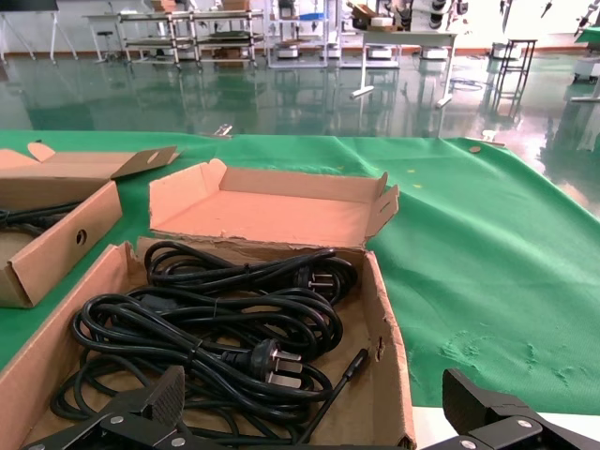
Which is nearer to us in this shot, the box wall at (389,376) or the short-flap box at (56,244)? the box wall
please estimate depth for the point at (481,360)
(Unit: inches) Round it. 11 in
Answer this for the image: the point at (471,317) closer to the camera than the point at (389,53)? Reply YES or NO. YES
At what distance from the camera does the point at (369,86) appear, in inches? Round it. 143 in
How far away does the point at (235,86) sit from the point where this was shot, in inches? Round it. 148 in
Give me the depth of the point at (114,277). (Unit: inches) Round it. 13 in
